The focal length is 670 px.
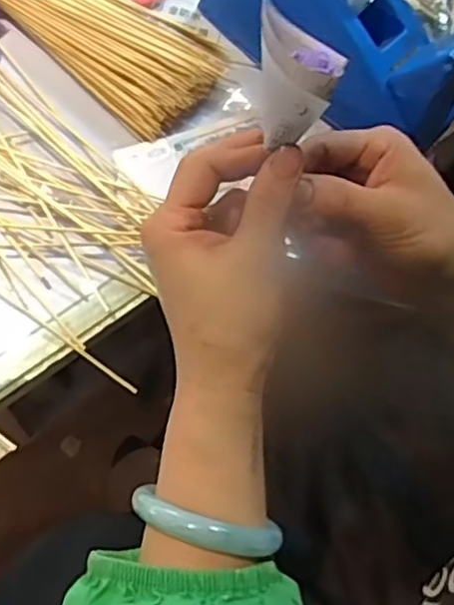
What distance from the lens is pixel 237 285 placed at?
0.30 meters

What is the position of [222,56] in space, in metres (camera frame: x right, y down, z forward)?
(-0.005, -0.194, 0.519)

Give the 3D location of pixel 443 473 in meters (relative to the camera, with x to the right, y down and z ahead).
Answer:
(0.154, 0.123, 0.515)

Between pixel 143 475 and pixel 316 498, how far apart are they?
0.14 meters

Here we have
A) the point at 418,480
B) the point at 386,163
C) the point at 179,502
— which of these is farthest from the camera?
the point at 418,480

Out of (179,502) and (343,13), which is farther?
(343,13)

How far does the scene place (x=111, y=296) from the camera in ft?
1.49

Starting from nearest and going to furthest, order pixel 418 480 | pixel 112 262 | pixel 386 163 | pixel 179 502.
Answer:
pixel 179 502 → pixel 386 163 → pixel 112 262 → pixel 418 480

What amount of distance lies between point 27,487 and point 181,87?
85.8 cm

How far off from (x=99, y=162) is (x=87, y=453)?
2.572ft

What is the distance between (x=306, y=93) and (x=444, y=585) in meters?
0.25

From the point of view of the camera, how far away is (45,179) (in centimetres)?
45.9

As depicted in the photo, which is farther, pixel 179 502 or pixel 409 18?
pixel 409 18

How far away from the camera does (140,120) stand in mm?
479

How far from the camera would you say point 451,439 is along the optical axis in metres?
0.54

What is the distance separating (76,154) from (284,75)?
234 mm

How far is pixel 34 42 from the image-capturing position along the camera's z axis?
51.2cm

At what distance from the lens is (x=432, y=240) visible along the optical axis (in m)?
0.33

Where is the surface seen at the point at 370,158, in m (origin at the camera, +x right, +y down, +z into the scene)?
(0.070, -0.072, 0.340)

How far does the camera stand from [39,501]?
1144mm

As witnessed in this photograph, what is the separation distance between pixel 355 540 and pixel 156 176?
11.66 inches

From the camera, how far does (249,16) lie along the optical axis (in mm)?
508

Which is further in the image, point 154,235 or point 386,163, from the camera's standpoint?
point 386,163
